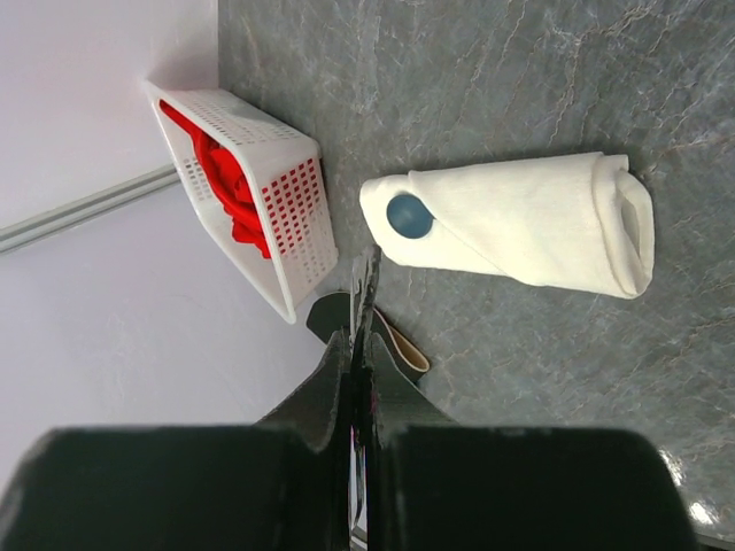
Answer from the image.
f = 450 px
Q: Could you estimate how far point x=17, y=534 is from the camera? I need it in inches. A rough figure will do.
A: 1 in
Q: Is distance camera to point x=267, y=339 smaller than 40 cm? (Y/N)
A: N
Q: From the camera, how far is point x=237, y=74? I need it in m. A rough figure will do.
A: 0.62 m
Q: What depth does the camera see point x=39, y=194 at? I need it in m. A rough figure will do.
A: 0.70 m
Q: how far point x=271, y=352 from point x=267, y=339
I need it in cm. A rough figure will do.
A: 3 cm
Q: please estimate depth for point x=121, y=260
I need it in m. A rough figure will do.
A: 0.79 m
